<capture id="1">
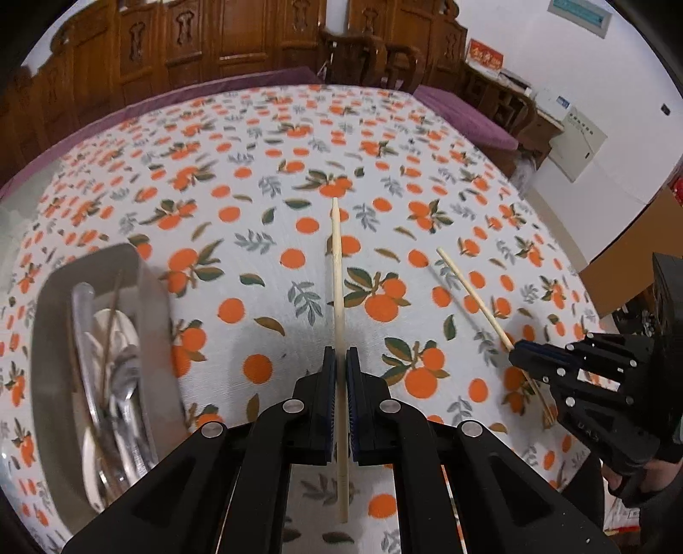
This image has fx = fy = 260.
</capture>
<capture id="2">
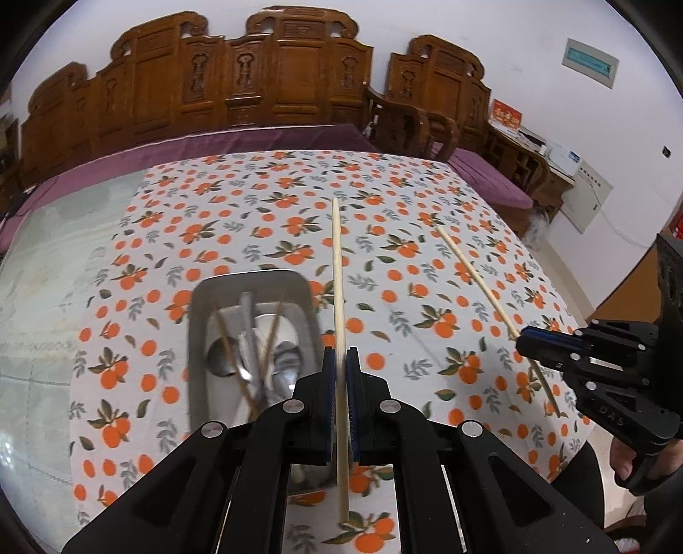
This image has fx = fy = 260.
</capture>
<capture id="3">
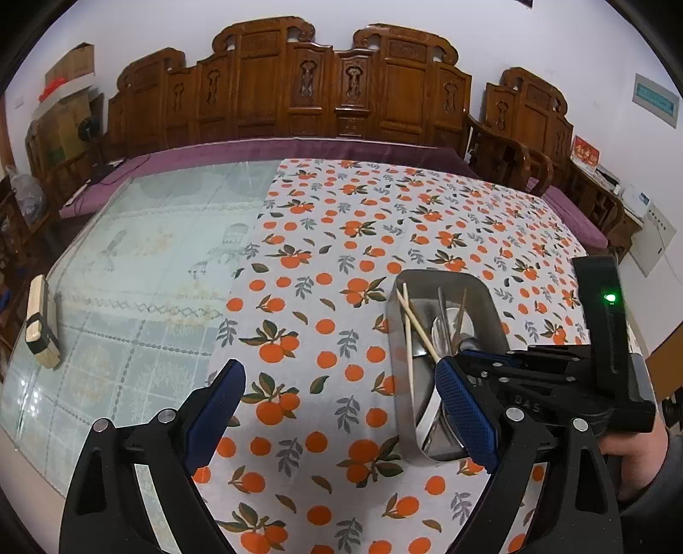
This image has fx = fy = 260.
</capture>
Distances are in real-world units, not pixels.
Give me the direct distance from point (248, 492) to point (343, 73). 142.5 centimeters
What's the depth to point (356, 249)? 39.3 centimeters
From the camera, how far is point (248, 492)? 17.5 centimeters
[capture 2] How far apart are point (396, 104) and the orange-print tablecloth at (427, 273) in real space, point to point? 76.2 centimeters
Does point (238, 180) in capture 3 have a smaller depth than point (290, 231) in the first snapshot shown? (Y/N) N
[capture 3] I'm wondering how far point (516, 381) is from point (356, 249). 29.8 centimeters
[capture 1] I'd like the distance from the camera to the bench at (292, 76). 75.2 centimeters
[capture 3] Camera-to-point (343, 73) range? 92.7 centimeters
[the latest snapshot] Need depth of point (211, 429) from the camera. 7.6 centimeters
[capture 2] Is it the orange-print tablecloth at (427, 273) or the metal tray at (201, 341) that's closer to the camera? the metal tray
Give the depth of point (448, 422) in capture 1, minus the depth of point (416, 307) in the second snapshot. -16.5 centimeters
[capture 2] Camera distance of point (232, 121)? 94.2 centimeters
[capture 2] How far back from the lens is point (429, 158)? 86.4 centimeters
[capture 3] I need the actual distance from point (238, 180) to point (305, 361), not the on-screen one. 46.3 centimeters
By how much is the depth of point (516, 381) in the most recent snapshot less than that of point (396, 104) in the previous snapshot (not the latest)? 63.1 centimeters
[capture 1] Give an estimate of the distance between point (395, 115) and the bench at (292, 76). 65.3 centimeters
